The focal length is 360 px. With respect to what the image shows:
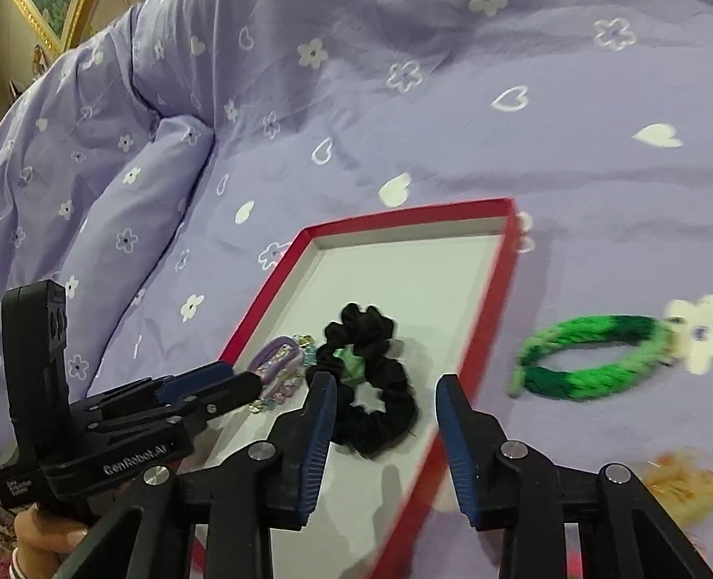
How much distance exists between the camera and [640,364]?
0.119 metres

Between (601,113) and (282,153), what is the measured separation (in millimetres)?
414

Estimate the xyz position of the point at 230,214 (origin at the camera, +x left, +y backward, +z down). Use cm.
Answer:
(18.9, -50.8, -11.1)

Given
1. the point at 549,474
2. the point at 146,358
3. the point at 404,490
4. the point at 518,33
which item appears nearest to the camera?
the point at 549,474

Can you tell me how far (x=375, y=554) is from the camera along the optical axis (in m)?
0.141

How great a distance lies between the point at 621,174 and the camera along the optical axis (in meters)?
0.181

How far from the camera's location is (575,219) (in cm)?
19.4

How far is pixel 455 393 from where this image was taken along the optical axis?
10.4 cm

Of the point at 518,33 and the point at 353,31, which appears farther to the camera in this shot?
the point at 353,31

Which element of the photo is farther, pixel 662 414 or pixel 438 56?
pixel 438 56

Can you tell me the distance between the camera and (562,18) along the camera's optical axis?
0.793 feet

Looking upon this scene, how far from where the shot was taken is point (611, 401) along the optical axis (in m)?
0.127

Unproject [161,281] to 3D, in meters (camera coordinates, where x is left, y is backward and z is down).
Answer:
(0.329, -0.544, -0.014)

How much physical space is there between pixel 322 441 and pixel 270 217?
0.375 meters

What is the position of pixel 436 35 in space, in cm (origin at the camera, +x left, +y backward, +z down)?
(-8.4, -32.1, -28.5)

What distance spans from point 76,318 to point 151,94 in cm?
52.5

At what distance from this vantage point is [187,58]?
1.700 feet

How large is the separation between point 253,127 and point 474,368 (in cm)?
53.6

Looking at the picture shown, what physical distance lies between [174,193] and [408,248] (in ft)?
1.796

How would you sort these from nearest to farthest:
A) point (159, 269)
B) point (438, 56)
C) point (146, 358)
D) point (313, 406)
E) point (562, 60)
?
point (313, 406) < point (562, 60) < point (438, 56) < point (146, 358) < point (159, 269)

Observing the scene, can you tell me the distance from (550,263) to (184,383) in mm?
247

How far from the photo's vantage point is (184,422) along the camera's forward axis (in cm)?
15.3

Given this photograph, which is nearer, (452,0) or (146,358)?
(452,0)
